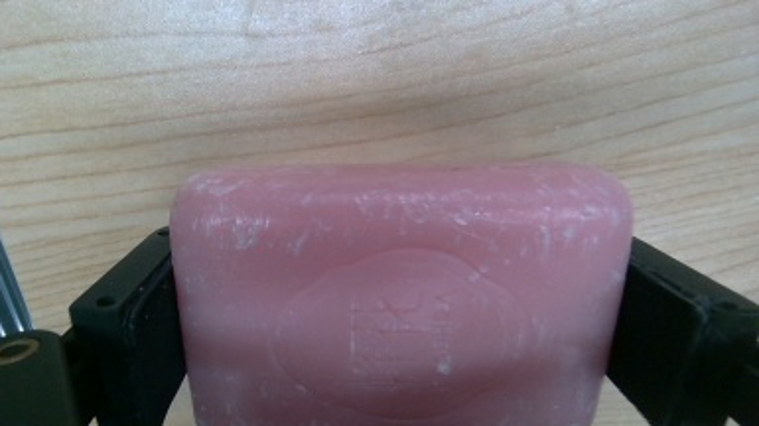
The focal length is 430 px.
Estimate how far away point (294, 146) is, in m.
0.099
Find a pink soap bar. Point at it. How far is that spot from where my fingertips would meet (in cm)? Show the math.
Where the fingertips would meet: pixel (379, 244), depth ≈ 11.2 cm
Pink soap bar: pixel (401, 290), depth ≈ 7.0 cm
Forward = object depth - fingertip depth = 7.0 - 11.2 = -4.2 cm
Right of the fingertips ≈ 0.0 cm
Down from the fingertips ≈ 0.7 cm
Distance = √(forward² + right² + down²) = √((-4.2)² + 0.0² + 0.7²) = 4.3 cm
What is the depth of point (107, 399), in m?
0.069
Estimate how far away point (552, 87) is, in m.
0.093
